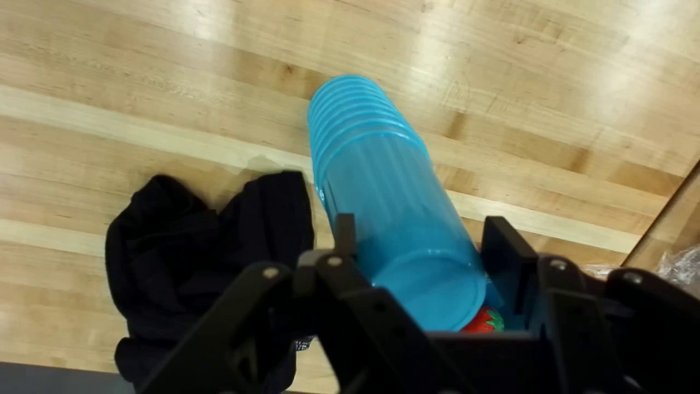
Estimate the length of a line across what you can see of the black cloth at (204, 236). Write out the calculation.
Real size ≈ 17.5 cm
Opposite edges: (115, 304), (290, 172)
Size in pixels = sqrt((290 - 115)^2 + (304 - 172)^2) = 219 px
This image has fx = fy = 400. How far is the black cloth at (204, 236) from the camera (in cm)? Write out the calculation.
Distance from the camera = focal length * real size / size in pixels = 400 * 17.5 / 219 = 32.0 cm
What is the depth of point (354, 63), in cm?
33.9
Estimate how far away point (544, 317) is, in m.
0.096
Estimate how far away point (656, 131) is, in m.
0.399
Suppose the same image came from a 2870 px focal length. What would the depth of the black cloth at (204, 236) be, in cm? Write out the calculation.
Distance from the camera = focal length * real size / size in pixels = 2870 * 17.5 / 219 = 229.3 cm
